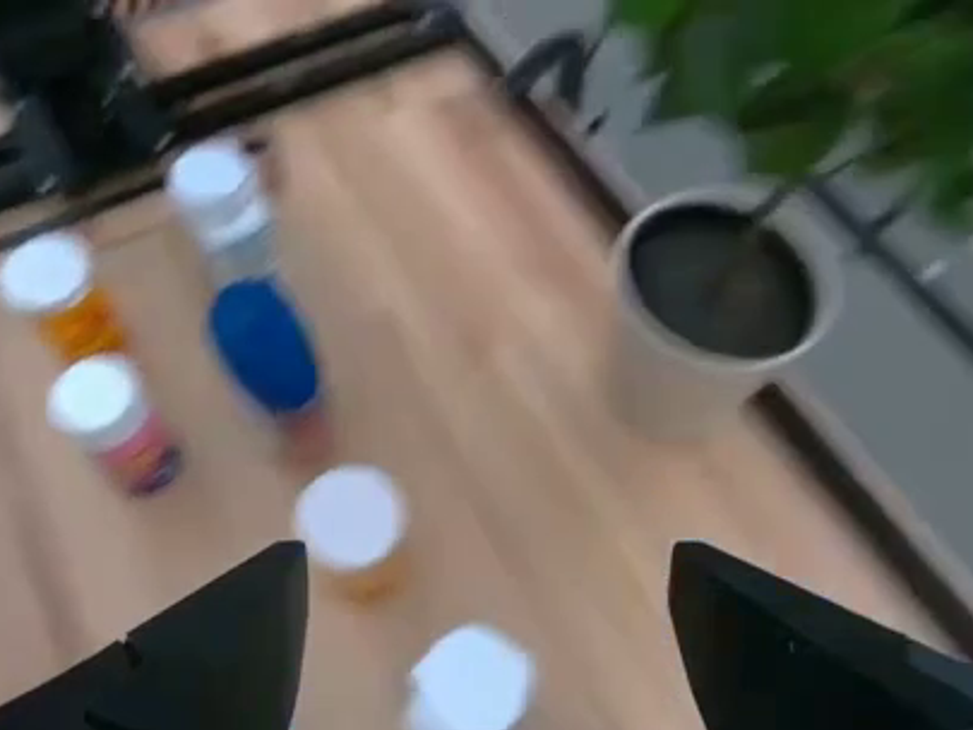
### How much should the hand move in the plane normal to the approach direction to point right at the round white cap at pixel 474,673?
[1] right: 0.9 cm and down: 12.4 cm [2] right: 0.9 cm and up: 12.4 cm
1

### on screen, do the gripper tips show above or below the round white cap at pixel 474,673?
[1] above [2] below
1

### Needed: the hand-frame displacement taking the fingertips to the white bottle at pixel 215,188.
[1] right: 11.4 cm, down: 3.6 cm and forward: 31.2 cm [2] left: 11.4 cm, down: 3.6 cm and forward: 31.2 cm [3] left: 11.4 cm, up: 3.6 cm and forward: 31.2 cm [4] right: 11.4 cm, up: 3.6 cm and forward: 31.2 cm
3

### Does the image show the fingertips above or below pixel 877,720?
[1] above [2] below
1

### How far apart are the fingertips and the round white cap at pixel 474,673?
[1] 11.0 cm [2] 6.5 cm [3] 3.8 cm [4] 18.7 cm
4

